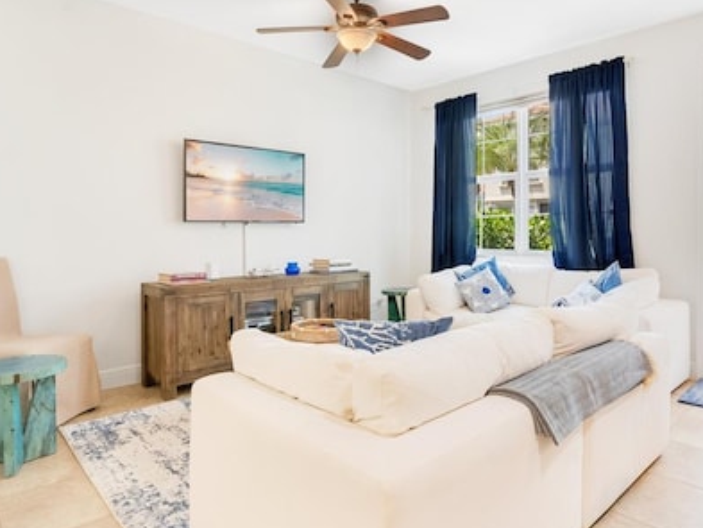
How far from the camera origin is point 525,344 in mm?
1632

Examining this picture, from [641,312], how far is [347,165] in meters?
3.11

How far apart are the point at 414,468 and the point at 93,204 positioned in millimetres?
3344

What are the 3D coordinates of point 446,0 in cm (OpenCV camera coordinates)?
(68, -186, 334)

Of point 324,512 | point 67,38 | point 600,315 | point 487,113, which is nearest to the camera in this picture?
point 324,512

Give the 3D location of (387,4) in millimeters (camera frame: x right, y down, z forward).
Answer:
(263, -1838, 3377)

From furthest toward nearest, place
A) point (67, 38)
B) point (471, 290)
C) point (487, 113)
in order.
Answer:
point (487, 113), point (471, 290), point (67, 38)

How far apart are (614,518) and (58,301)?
3499mm

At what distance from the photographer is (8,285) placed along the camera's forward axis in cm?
322

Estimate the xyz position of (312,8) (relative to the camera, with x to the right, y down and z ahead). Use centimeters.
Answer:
(-27, -185, 350)

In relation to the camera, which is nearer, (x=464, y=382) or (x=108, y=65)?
(x=464, y=382)

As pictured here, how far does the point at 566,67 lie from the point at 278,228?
299 centimetres

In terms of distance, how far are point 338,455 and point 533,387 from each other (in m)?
0.67

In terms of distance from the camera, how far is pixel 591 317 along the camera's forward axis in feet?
6.29

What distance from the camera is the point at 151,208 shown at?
3919 millimetres

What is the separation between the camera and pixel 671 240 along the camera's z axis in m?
3.62

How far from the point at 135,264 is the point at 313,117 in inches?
83.3

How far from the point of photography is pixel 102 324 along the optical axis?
3.77 m

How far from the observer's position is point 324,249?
16.3 feet

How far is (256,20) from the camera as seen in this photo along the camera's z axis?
380cm

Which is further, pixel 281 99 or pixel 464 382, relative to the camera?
pixel 281 99

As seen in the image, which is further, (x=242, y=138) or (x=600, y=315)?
(x=242, y=138)

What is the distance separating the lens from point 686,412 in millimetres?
2935
